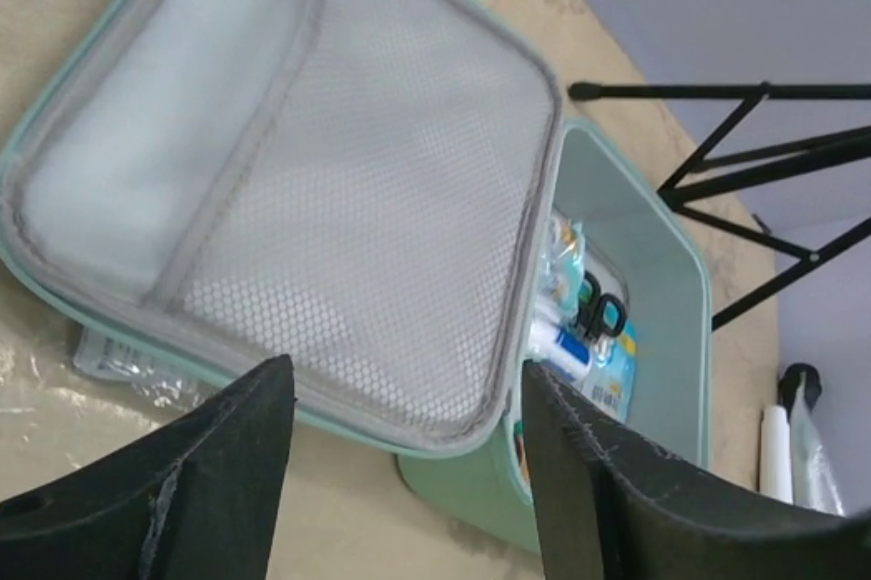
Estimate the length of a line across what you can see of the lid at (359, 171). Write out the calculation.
Real size ≈ 22.3 cm
Edge pixels: (81, 49), (536, 249)
Size in the image = √((536 - 81)² + (249 - 49)²) = 497 px
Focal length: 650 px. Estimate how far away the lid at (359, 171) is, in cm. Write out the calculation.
Distance = focal length × real size / size in the image = 650 × 22.3 / 497 = 29.2 cm
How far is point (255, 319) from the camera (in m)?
0.253
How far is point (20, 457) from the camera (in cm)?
23.5
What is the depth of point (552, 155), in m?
0.366
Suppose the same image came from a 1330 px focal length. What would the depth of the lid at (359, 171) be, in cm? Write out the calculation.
Distance = focal length × real size / size in the image = 1330 × 22.3 / 497 = 59.7 cm
